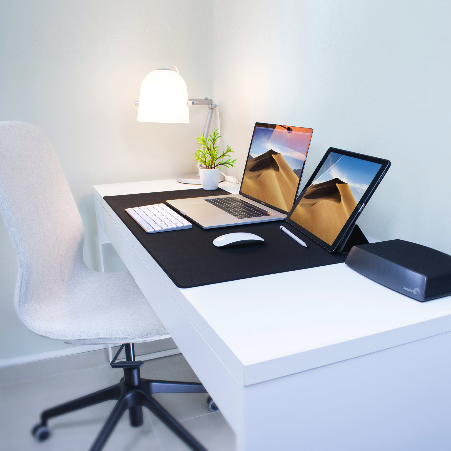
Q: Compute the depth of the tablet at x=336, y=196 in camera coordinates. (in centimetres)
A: 143.8 centimetres.
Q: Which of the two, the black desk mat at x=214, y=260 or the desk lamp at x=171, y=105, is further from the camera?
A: The desk lamp.
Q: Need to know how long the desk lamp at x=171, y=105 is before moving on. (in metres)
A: 0.437 metres.
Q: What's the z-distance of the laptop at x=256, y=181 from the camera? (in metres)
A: 1.806 metres.
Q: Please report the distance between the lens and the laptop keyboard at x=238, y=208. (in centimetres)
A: 170.8 centimetres.
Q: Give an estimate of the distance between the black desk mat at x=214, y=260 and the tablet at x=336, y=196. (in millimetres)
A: 349 millimetres.
